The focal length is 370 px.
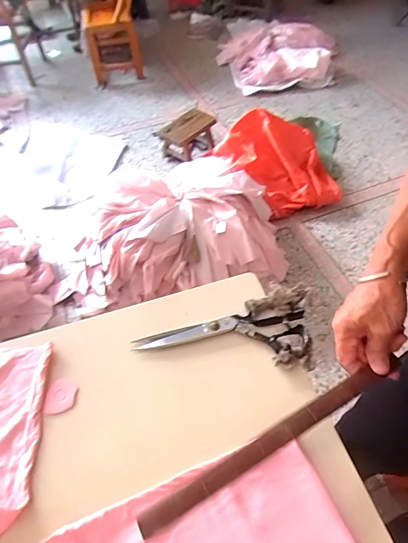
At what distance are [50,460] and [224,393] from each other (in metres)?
0.215

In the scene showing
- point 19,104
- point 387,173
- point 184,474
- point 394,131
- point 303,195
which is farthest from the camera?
point 19,104

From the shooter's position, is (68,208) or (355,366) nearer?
(355,366)

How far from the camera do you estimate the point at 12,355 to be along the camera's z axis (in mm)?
492

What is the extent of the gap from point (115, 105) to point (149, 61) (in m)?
0.504

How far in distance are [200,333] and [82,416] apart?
17.7cm

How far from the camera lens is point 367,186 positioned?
1.602 metres

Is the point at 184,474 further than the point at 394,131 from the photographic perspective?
No

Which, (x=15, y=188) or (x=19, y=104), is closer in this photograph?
(x=15, y=188)

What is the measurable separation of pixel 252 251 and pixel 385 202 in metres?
0.747

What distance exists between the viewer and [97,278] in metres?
1.251

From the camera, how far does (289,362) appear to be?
45.6 cm

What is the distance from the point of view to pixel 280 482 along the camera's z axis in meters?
0.387

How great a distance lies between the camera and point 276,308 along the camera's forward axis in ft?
1.701

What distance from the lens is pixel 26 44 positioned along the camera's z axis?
2350 millimetres

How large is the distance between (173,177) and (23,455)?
94.3 cm

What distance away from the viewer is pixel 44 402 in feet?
1.472

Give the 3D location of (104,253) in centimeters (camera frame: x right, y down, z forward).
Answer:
(-31.0, -5.5, 115.1)

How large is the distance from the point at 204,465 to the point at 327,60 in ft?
7.512

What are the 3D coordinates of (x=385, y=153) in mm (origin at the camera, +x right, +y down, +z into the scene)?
(837, -543, 1705)

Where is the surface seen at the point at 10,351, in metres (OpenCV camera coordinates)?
(-0.260, 0.107, 0.496)

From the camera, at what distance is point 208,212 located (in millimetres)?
1140

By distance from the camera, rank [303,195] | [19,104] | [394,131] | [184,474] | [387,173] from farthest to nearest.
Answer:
[19,104] → [394,131] → [387,173] → [303,195] → [184,474]
